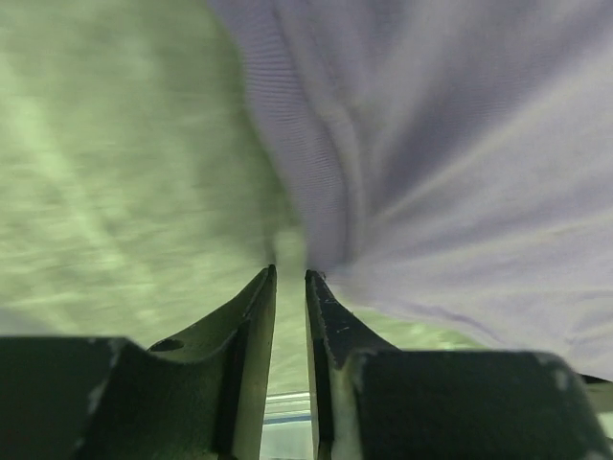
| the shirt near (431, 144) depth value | 107 millimetres |
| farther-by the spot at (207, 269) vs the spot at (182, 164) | 44 millimetres |
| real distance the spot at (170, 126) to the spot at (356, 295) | 110 millimetres |
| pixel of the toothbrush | not in this picture |
